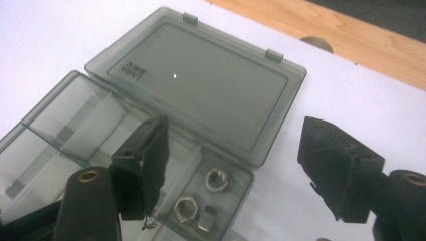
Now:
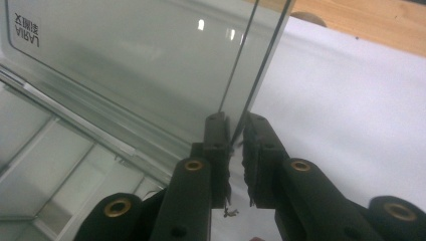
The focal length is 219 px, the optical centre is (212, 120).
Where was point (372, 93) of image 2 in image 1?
[364, 108]
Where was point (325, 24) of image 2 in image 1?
[331, 50]
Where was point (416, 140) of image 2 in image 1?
[392, 143]
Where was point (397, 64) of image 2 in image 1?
[383, 87]
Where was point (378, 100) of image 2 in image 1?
[368, 114]
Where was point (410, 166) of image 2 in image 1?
[387, 161]
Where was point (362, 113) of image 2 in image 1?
[356, 123]
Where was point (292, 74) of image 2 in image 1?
[307, 91]
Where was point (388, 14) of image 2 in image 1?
[380, 43]
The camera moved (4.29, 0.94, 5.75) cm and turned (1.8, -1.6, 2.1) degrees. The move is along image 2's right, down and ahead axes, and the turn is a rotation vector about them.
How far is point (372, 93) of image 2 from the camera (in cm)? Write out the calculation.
Same point in image 1: (364, 108)
Lens distortion: small
With the camera's turn undone = (364, 108) rotated by (-1.8, 1.6, -2.1) degrees = (373, 109)
Disparity in y = 109 - 93 = 16 px
Pixels from centre = 109 - 120 = -11 px
Depth = (focal length · move down - pixels from centre · move ahead) / disparity = (219 · 0.94 - (-11) · 5.75) / 16 = (205.86 - (-63.25)) / 16 = 269.11 / 16 = 16.8 cm
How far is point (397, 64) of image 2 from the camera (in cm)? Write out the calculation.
Same point in image 1: (383, 87)
Lens distortion: small
With the camera's turn undone = (383, 87) rotated by (-1.8, 1.6, -2.1) degrees = (391, 87)
Disparity in y = 87 - 64 = 23 px
Pixels from centre = 87 - 120 = -33 px
Depth = (focal length · move down - pixels from centre · move ahead) / disparity = (219 · 0.94 - (-33) · 5.75) / 23 = (205.86 - (-189.75)) / 23 = 395.61 / 23 = 17.2 cm
